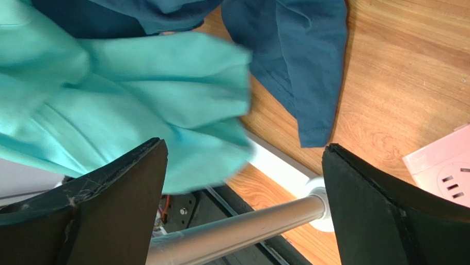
Query: Need to know: does aligning with the pink plug adapter require a leftward move of the jaws? (yes/no)
Result: No.
Query: Forward gap along the gripper's pointing direction between gripper tips and the pink plug adapter? (Unit: m) Number only.
Result: 0.036
